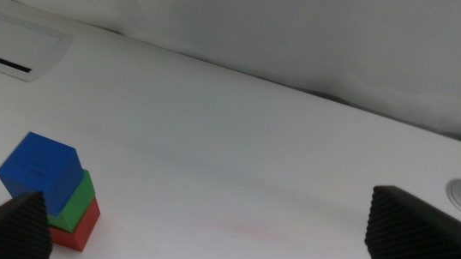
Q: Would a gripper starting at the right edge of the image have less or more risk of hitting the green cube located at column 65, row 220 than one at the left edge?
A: Less.
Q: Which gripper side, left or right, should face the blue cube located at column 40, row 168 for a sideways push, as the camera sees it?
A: Left.
